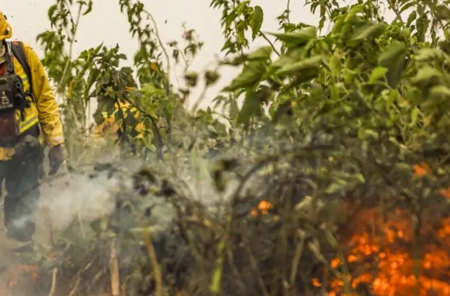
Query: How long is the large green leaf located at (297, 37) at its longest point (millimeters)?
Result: approximately 180 mm
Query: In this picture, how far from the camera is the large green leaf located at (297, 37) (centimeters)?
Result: approximately 363.6 cm
